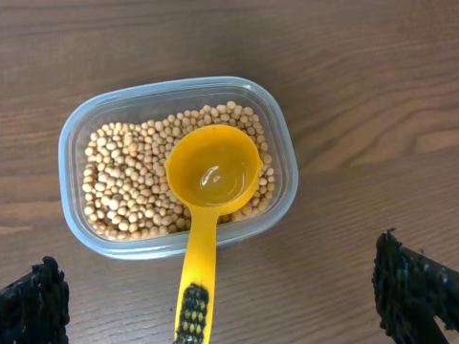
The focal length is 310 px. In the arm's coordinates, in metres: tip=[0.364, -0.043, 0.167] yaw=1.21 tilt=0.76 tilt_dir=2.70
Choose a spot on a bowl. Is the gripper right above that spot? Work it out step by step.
Bowl: pixel (136, 104)
Going straight down, the gripper lands at: (196, 279)
Offset right in the image ≈ -0.048 m
Offset up in the image ≈ 0.123 m
Image right, in the arm's axes = (cos(yaw), sin(yaw)) = (cos(1.21), sin(1.21)) = (0.353, 0.936)
Image up, in the arm's axes = (-sin(yaw), cos(yaw)) = (-0.936, 0.353)
Move = offset right · image right + offset up · image up = -0.048 · (0.353, 0.936) + 0.123 · (-0.936, 0.353) = (-0.132, -0.002) m
New position = tip + move = (0.364, -0.043) + (-0.132, -0.002) = (0.232, -0.045) m
Length of the move = √((-0.132)² + (-0.002)²) = 0.132 m
Lined up (within 0.02 m)? 0.132 ≥ 0.02, so no
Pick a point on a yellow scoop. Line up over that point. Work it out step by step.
Yellow scoop: pixel (214, 163)
Going straight down, the gripper lands at: (196, 279)
Offset right in the image ≈ 0.013 m
Offset up in the image ≈ 0.083 m
Image right, in the arm's axes = (cos(yaw), sin(yaw)) = (cos(1.21), sin(1.21)) = (0.353, 0.936)
Image up, in the arm's axes = (-sin(yaw), cos(yaw)) = (-0.936, 0.353)
Move = offset right · image right + offset up · image up = 0.013 · (0.353, 0.936) + 0.083 · (-0.936, 0.353) = (-0.073, 0.041) m
New position = tip + move = (0.364, -0.043) + (-0.073, 0.041) = (0.291, -0.002) m
Length of the move = √((-0.073)² + 0.041²) = 0.084 m
Lined up before the move (within 0.02 m)? 0.084 ≥ 0.02, so no
